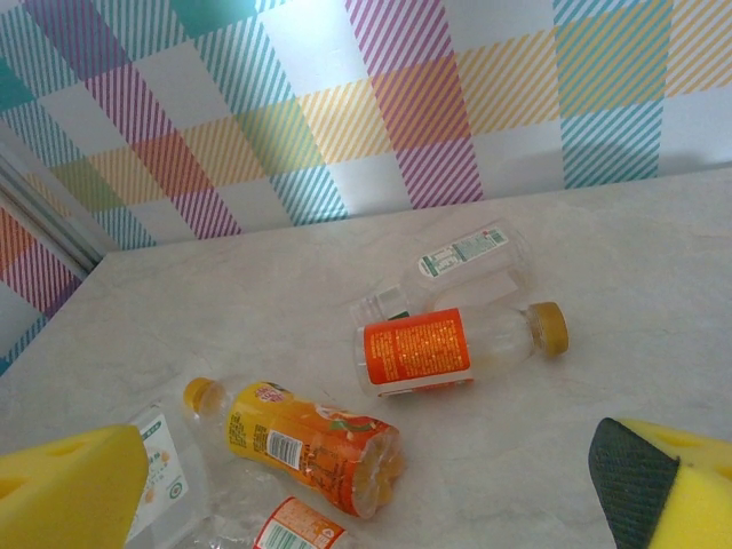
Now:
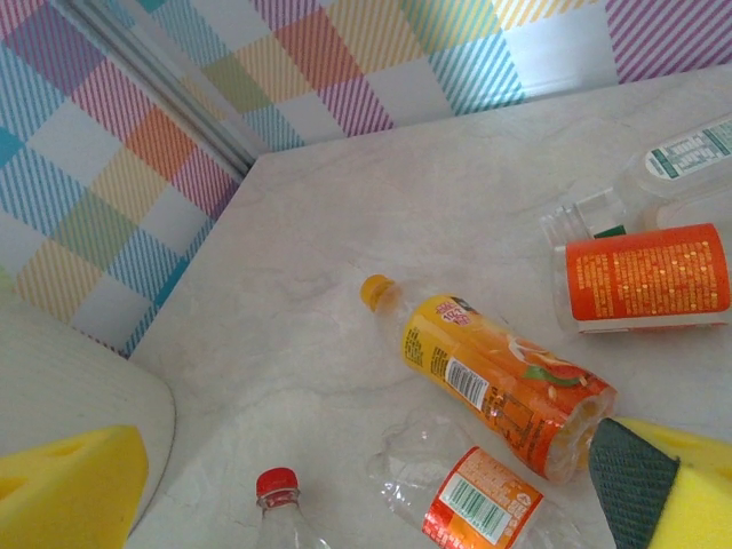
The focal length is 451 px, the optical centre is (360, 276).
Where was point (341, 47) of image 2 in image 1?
[194, 163]
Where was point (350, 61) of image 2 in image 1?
[202, 175]
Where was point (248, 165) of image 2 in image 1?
[94, 262]
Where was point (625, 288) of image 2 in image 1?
[403, 356]
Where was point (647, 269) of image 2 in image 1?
[417, 341]
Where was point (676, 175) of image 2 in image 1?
[436, 274]
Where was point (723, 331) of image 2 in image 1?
[474, 386]
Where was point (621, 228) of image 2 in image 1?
[406, 313]
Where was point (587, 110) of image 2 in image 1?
[391, 227]
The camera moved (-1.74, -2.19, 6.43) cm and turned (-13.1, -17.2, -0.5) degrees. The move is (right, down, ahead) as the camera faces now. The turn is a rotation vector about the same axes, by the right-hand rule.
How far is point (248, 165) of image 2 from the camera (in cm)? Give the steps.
Same point in image 1: (94, 262)
Lens distortion: small
Corrected for the turn = (94, 262) rotated by (13.1, 17.2, 0.5) degrees = (249, 162)
Shift in y = 162 − 165 = -3 px, too small to triangulate
Estimated depth ≈ 80.9 cm
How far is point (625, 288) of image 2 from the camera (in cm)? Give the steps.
Same point in image 1: (403, 356)
Lens distortion: small
Corrected for the turn = (403, 356) rotated by (13.1, 17.2, 0.5) degrees = (547, 254)
Shift in x = 547 − 625 = -78 px
Pixels from centre = 547 − 360 = 187 px
Depth = (focal length × move right − pixels from centre × move ahead) / shift = (451 × (-1.74) − 187 × 6.43) / (-78) = (-784.74 − 1202.41) / (-78) = -1987.15 / (-78) = 25.5 cm
